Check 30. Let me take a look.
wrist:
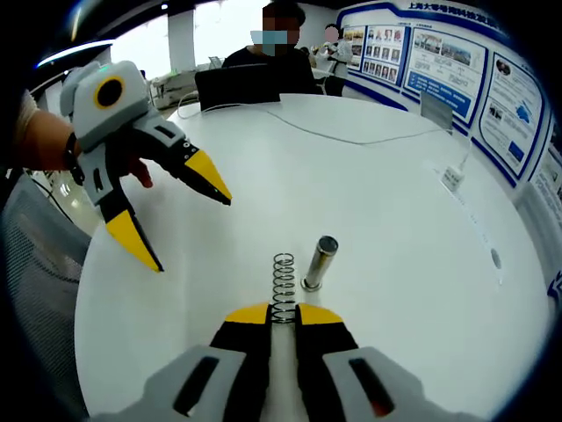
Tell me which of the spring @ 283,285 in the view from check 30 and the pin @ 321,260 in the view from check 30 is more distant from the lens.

the spring

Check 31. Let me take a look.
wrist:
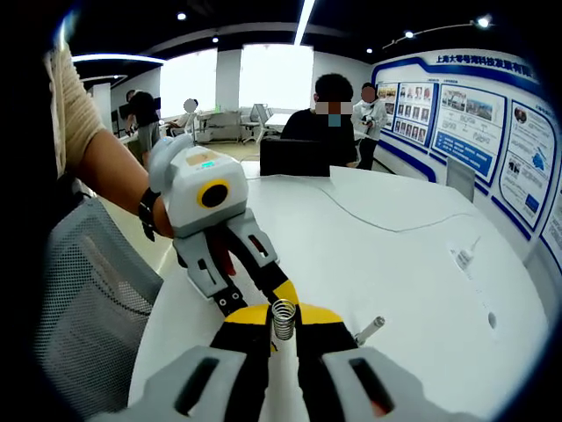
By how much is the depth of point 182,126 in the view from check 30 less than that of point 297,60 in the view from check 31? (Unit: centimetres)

270.4 centimeters

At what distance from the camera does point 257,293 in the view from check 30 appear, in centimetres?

around 13.1 centimeters

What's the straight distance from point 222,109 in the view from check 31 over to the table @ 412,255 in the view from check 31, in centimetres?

around 469.0 centimeters

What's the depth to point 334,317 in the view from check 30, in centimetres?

around 8.1 centimeters

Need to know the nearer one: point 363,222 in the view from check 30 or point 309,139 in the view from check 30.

point 363,222 in the view from check 30

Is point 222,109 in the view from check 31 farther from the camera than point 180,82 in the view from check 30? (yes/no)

yes

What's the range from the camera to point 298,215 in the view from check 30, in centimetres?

around 18.2 centimeters

